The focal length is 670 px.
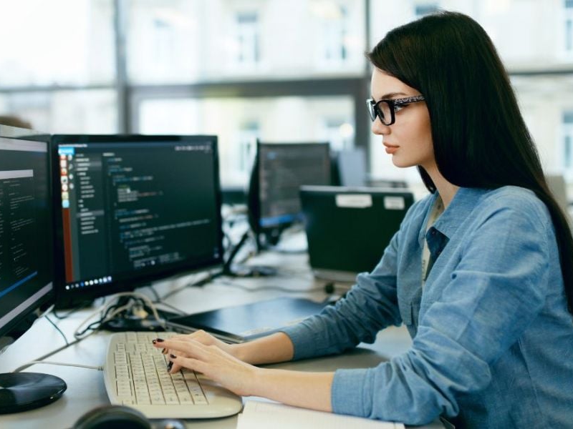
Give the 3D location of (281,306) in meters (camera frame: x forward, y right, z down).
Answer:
(1.66, -0.01, 0.23)

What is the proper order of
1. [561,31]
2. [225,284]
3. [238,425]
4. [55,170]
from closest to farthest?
[238,425]
[55,170]
[225,284]
[561,31]

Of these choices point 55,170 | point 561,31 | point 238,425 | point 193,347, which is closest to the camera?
point 238,425

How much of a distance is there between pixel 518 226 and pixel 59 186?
2.82 feet

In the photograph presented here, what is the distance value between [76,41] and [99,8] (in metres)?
0.29

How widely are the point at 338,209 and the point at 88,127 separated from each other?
3.24 meters

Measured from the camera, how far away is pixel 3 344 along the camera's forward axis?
0.96 metres

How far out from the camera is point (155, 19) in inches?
188

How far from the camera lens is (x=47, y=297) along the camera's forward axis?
1227 mm

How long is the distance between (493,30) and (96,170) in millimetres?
3514

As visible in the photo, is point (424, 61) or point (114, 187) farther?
point (114, 187)

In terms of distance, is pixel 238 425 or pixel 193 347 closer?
pixel 238 425

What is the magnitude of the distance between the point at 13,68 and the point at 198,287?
3593mm

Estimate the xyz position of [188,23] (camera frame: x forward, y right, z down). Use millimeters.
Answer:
(4703, -693, -1342)

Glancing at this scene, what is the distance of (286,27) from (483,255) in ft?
12.7

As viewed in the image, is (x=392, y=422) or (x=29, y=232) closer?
(x=392, y=422)

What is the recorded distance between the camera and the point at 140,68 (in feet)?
15.7

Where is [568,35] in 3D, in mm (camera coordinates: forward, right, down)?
(4209, 1732, -1104)

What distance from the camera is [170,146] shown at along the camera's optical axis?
5.32 ft

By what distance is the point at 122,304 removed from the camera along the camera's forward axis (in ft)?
5.16

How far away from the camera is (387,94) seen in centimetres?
111

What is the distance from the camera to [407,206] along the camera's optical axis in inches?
76.2

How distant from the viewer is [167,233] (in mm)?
1620
